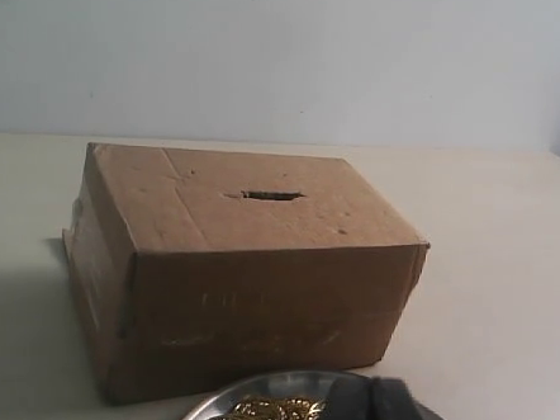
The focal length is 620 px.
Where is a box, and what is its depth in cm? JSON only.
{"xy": [223, 267], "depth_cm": 33.8}
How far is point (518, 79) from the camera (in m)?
0.963
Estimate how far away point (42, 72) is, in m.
0.597
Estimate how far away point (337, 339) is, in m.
0.421
